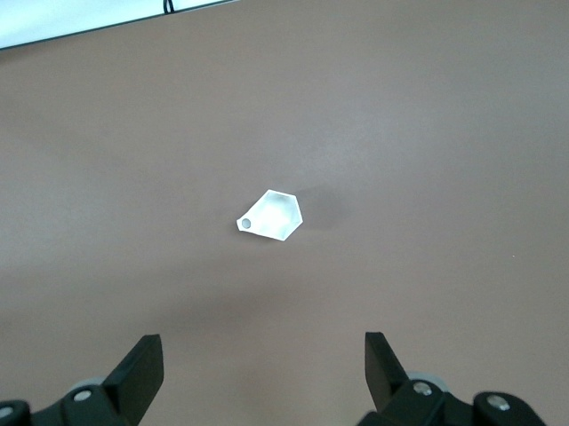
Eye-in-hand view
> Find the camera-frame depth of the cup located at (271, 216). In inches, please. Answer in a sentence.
Relative to the camera, the cup located at (271, 216) sits at a depth of 24.8in.
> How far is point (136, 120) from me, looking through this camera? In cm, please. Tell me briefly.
Point (136, 120) appears at a camera distance of 65.0cm.
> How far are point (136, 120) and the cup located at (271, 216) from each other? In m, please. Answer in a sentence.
Taking depth into account, point (136, 120) and the cup located at (271, 216) are 0.317m apart.
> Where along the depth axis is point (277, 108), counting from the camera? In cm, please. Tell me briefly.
The distance from the camera to point (277, 108) is 64.3cm.
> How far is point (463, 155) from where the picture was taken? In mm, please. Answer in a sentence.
Relative to the camera, point (463, 155) sits at a depth of 642mm.
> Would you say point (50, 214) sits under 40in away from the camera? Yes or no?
Yes
